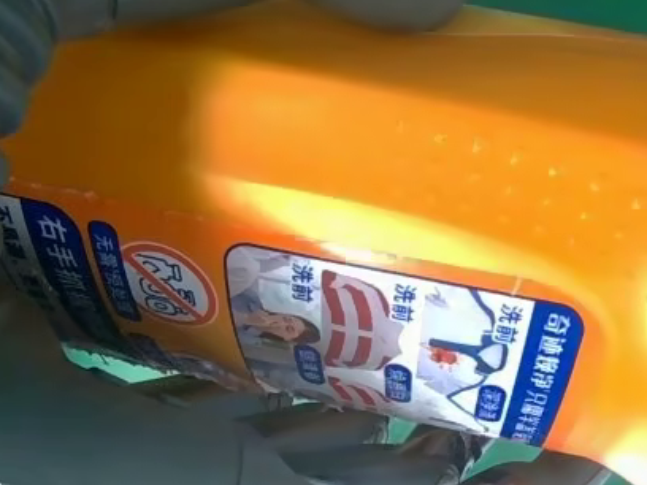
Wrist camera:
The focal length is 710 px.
Relative to the camera, pixel (614,278) sits at a depth of 91 millimeters.
Along the camera's viewing axis, the bottle at (614,252) is 90 millimeters out.
The distance from the bottle at (614,252) to pixel (306,95) is 47 millimeters.
Pixel (303,252) sits 103 millimeters from the camera.
Of pixel (132,235) and pixel (574,181), the lower depth value goes to pixel (574,181).
